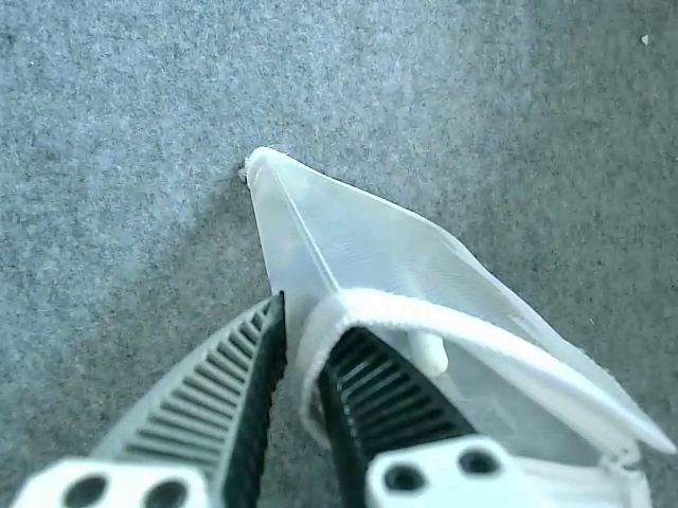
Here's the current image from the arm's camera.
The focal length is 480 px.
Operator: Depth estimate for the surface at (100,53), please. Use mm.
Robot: 250 mm.
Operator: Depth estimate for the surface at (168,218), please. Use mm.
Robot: 259 mm.
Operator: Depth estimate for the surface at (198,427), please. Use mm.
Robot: 85 mm.
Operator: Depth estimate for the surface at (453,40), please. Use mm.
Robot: 316 mm.
